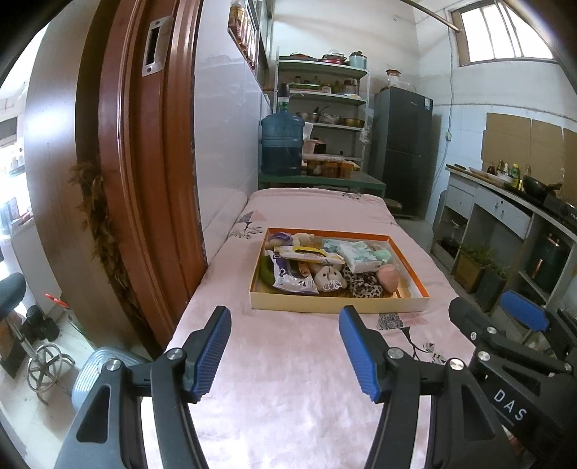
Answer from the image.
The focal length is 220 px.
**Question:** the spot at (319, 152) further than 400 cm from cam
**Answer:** no

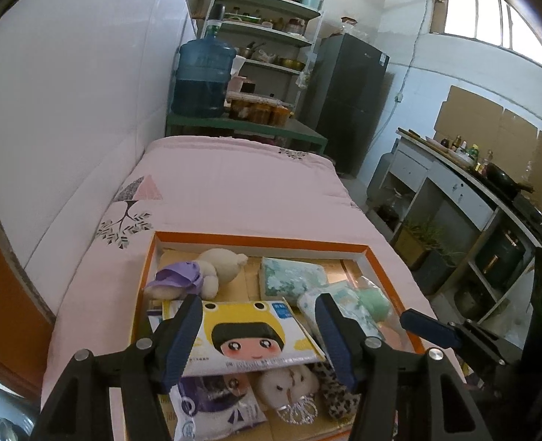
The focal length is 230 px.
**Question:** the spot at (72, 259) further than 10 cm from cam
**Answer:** yes

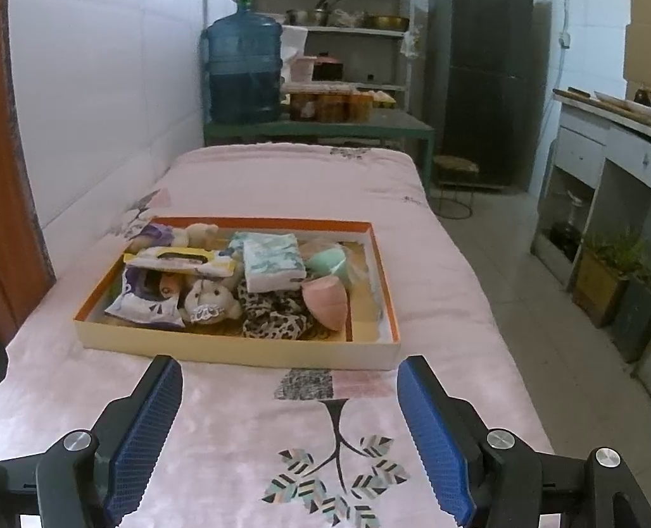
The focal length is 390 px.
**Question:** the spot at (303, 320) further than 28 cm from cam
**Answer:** yes

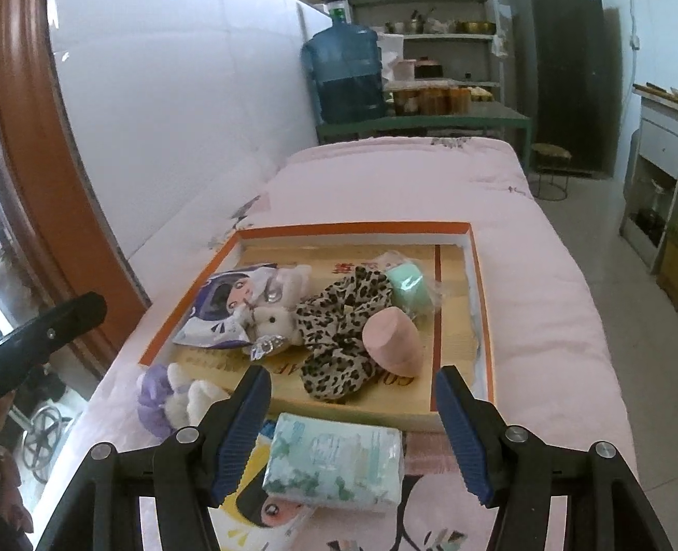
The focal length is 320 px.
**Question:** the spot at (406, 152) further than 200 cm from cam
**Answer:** no

